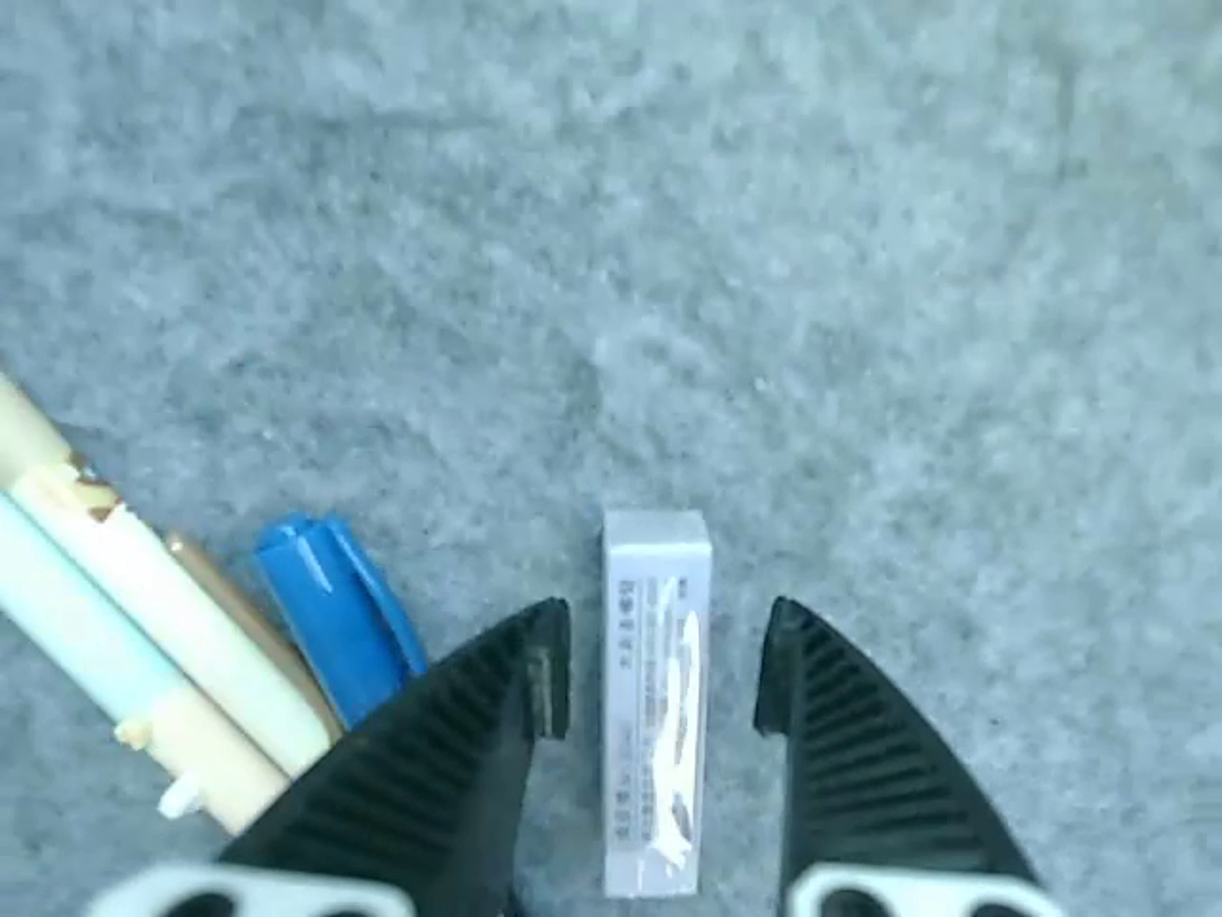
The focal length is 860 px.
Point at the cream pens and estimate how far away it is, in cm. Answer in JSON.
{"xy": [134, 610], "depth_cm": 13.4}
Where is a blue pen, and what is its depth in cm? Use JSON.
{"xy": [344, 621], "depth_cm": 13.4}
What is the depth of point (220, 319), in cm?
12.9
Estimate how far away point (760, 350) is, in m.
0.131
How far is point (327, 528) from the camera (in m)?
0.131
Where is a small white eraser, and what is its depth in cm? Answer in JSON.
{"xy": [655, 736], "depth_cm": 13.1}
